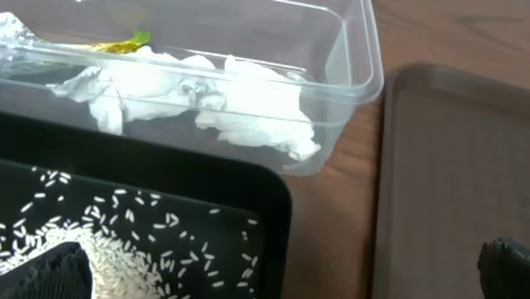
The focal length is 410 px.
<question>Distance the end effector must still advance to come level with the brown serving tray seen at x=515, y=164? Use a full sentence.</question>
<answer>The along-axis distance from the fingertips to the brown serving tray works out to 8.7 in.</answer>
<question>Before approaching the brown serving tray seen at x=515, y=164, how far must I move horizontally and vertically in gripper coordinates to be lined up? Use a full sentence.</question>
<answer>The in-plane displacement from the gripper axis to the brown serving tray seen at x=515, y=164 amounts to 7.7 in right and 4.5 in down.</answer>
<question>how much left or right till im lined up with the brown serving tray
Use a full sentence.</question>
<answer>In the left-right direction, the brown serving tray is displaced from the claw by 7.7 in right.</answer>
